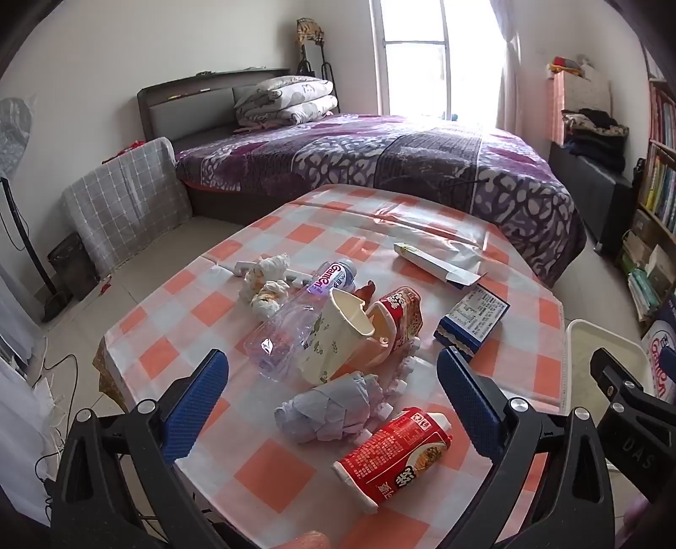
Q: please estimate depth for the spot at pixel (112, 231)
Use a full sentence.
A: Relative to the camera, the spot at pixel (112, 231) sits at a depth of 0.931 meters.
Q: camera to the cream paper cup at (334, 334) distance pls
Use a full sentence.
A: In this image, the depth of the cream paper cup at (334, 334) is roughly 0.209 meters.
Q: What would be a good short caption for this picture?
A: Litter on a bedroom table
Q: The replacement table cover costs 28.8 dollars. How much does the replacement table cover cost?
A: The replacement table cover costs 28.8 dollars.
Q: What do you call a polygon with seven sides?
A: A heptagon
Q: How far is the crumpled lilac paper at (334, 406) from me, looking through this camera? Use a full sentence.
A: Looking through the camera, the crumpled lilac paper at (334, 406) is about 0.186 meters away.
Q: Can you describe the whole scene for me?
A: A table with a checkered cloth stands in a bedroom, covered with empty packaging, a clear bottle and crumpled items. Behind it is a bed with a purple patterned cover beside a bright window. Black gripper jaws with blue pads reach in from the bottom of the view.
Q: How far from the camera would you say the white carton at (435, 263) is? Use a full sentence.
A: The depth of the white carton at (435, 263) is 0.355 meters.
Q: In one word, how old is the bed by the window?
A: Unknown
